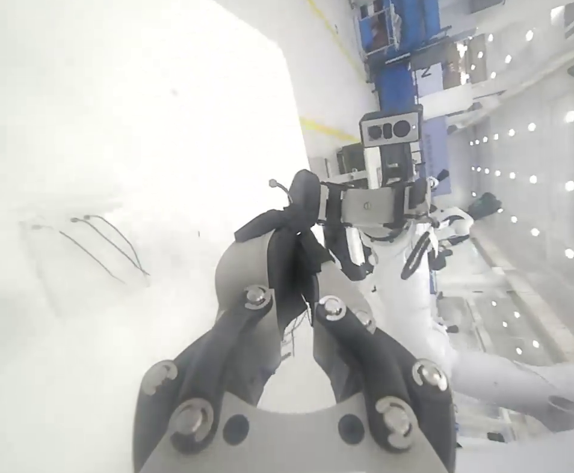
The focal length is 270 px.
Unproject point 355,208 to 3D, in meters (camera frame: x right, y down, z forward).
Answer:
(0.077, -0.030, 0.292)

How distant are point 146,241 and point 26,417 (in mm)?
183

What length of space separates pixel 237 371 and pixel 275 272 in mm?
42

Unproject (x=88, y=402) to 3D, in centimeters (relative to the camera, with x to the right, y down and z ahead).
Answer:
(-18.9, 16.0, 26.7)

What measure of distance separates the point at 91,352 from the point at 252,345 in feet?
0.903

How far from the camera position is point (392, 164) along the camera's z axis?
330 millimetres

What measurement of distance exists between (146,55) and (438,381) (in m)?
0.468

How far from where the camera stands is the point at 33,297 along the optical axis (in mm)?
243

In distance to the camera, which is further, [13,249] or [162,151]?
[162,151]

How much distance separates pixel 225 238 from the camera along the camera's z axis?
466 mm

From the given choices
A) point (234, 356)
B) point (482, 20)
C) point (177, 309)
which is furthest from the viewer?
point (482, 20)

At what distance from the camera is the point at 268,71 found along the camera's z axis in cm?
67.3

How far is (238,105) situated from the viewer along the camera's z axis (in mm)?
543

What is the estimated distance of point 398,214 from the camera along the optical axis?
25.8 cm

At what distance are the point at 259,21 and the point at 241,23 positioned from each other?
1.847 m

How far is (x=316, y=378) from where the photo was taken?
2213 millimetres

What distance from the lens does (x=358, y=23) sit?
4.857m

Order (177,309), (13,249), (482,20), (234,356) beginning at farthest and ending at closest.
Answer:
(482,20)
(177,309)
(13,249)
(234,356)

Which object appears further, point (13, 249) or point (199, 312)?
point (199, 312)

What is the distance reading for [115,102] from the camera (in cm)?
32.5

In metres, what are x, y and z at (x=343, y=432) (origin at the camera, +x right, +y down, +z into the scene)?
(0.013, 0.044, 0.059)

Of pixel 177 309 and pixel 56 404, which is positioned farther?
pixel 177 309

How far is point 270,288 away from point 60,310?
257 millimetres
